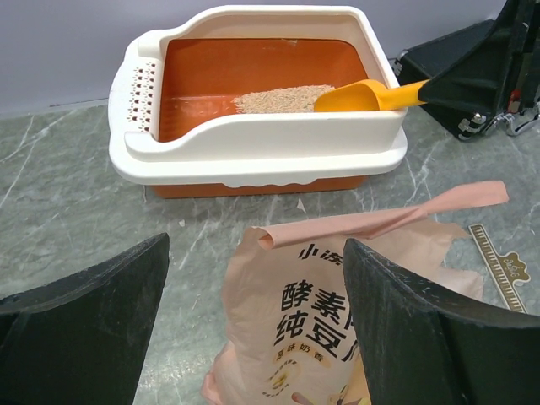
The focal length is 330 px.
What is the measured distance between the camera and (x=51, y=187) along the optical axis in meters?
0.489

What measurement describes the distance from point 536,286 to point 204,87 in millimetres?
602

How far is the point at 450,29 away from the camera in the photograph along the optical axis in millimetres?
711

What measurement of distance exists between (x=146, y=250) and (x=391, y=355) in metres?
0.089

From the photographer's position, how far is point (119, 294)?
0.100 meters

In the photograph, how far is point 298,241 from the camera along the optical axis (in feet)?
0.506

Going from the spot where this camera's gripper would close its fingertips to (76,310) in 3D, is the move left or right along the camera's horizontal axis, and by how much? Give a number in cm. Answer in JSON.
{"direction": "left", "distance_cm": 4.0}

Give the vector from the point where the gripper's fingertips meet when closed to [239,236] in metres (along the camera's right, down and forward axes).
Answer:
(-0.036, 0.028, 0.320)

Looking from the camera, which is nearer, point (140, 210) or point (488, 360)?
point (488, 360)

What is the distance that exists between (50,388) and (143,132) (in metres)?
0.361

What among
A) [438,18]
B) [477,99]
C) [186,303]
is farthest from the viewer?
[438,18]

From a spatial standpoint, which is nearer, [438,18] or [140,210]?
[140,210]

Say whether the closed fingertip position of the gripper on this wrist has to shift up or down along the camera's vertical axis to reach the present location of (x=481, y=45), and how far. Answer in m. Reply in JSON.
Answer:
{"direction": "up", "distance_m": 0.151}

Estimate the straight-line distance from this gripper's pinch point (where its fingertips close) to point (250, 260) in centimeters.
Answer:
4.2

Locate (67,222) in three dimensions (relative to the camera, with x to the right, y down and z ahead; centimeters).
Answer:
(-28.3, 2.5, 46.1)

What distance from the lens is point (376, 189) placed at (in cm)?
53.0

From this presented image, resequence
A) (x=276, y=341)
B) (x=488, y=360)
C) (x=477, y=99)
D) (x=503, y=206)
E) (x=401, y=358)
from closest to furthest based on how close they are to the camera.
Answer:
(x=488, y=360)
(x=401, y=358)
(x=276, y=341)
(x=477, y=99)
(x=503, y=206)

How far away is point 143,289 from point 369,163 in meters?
0.350

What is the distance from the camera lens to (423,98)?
0.336 metres

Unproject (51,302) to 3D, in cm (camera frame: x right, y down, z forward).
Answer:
(-4.9, 2.2, 7.4)

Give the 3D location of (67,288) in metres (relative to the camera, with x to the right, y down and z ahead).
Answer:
(-0.053, 0.022, 0.086)

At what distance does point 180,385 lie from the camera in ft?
1.203

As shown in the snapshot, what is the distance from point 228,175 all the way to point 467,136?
1.511ft

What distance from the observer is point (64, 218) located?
464 millimetres

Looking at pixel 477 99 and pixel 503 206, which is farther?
pixel 503 206

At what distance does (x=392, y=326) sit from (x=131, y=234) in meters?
0.432

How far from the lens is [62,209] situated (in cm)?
47.0
